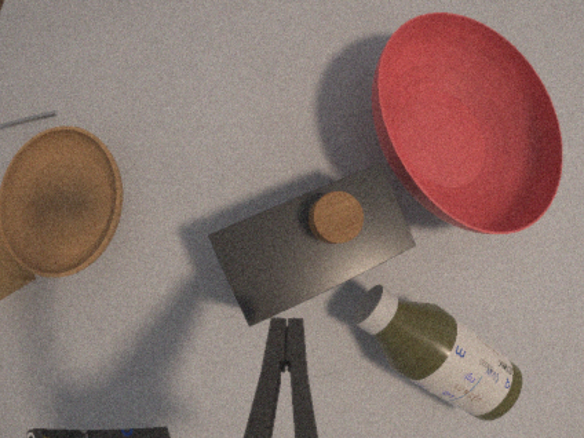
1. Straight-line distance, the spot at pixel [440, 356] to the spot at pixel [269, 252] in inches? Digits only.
5
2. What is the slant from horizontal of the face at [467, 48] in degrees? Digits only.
59
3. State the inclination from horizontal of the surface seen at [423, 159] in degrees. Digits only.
0
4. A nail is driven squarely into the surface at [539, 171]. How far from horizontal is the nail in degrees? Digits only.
23
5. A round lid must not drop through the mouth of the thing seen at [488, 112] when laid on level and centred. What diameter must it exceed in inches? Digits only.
6
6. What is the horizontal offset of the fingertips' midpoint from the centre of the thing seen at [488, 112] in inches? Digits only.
7
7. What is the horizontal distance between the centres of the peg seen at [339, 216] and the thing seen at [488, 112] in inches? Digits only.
5
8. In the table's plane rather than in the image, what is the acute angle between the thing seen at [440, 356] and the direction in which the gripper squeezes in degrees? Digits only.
35
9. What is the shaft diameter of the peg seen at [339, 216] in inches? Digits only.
1
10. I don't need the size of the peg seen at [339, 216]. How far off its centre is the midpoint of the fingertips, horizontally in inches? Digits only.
2
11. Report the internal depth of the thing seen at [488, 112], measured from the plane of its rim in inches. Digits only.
2
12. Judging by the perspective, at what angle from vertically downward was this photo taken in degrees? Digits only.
10
